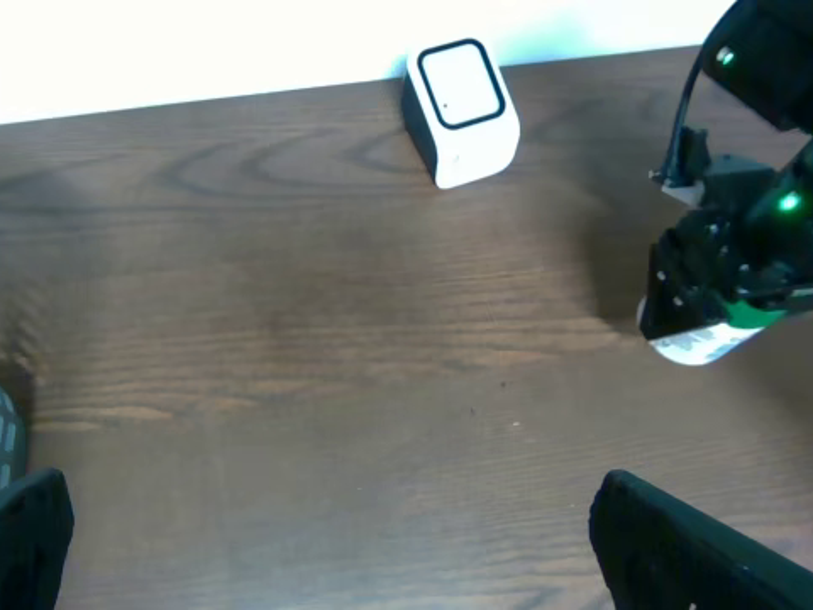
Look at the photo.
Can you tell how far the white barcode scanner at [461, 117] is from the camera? 523 mm.
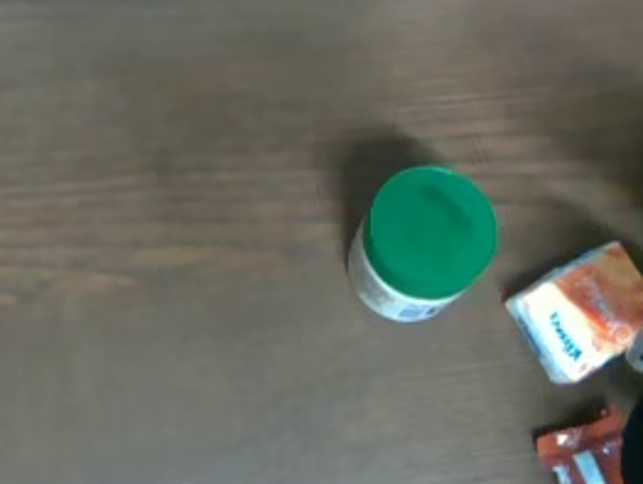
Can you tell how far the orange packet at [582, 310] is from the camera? 443 mm.
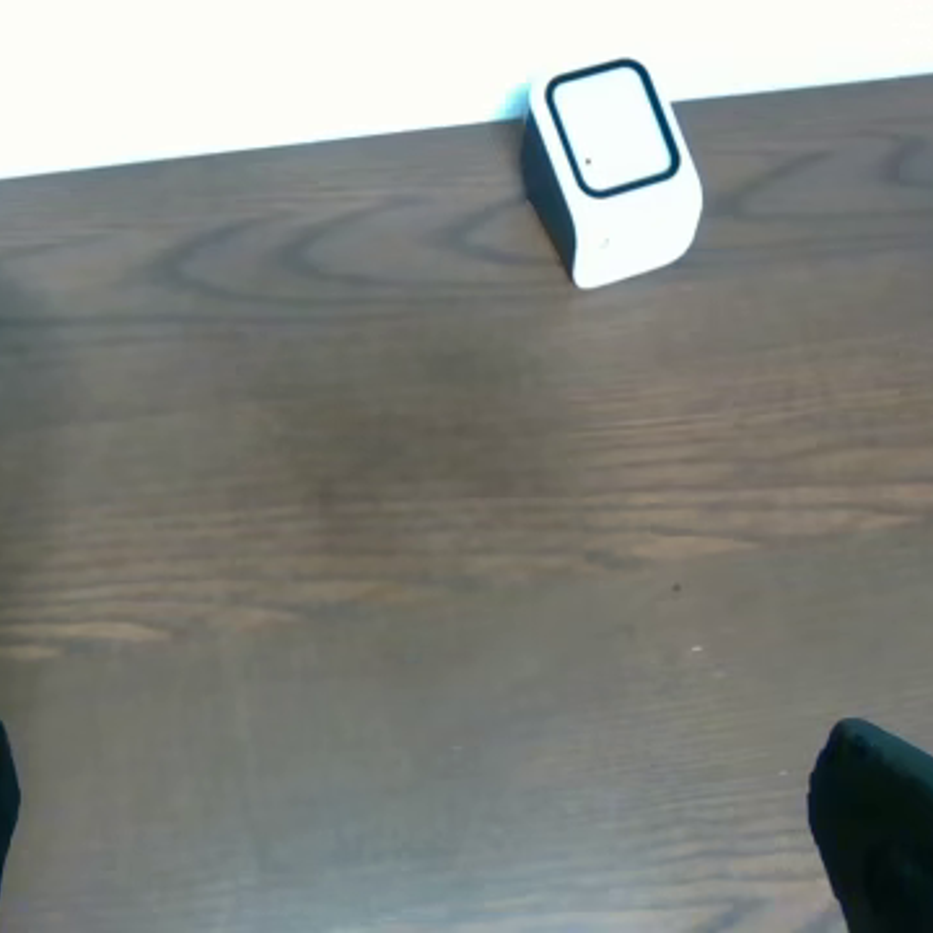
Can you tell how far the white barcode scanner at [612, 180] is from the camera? 524 mm.
